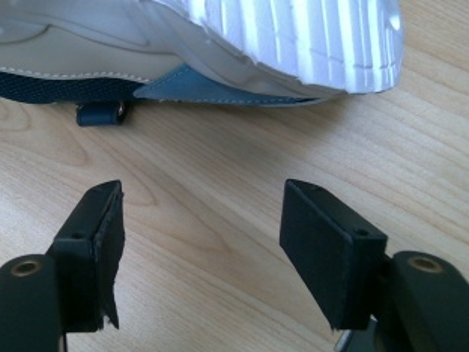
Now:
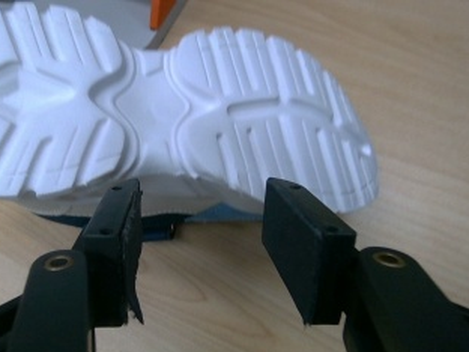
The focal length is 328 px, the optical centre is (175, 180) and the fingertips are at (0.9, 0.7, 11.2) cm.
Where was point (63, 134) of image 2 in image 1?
out of view
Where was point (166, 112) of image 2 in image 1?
out of view
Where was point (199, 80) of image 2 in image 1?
out of view
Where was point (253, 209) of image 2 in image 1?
[229, 80]
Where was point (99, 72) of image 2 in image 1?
out of view
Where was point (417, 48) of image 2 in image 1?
out of view
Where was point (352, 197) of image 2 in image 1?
[367, 74]
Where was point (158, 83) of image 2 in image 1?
out of view
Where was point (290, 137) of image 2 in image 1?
out of view
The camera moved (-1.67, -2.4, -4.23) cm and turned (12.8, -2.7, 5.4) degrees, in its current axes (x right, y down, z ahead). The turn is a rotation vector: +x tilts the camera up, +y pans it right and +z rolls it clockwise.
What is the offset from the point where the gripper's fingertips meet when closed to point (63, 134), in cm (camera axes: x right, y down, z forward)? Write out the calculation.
Match in image 1: out of view, so can't triangulate
Depth by eye ~ 11.9 cm
Right of the camera = (x - centre x) * depth / focal length = (63 - 175) * 11.9 / 328 = -4.1 cm
Down from the camera = (y - centre y) * depth / focal length = (134 - 180) * 11.9 / 328 = -1.7 cm
Offset = (right, down, depth) - fingertips = (-4.1, -1.7, 11.9) - (0.9, 0.7, 11.2) = (-5.0, -2.4, 0.7) cm
Between the fingers? no
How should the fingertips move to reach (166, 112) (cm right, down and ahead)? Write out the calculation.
Match in image 1: out of view, so can't triangulate
Depth by eye ~ 14.2 cm
Right of the camera = (x - centre x) * depth / focal length = (166 - 175) * 14.2 / 328 = -0.4 cm
Down from the camera = (y - centre y) * depth / focal length = (112 - 180) * 14.2 / 328 = -2.9 cm
Offset = (right, down, depth) - fingertips = (-0.4, -2.9, 14.2) - (0.9, 0.7, 11.2) = (-1.3, -3.6, 3.0) cm
Between the fingers? no
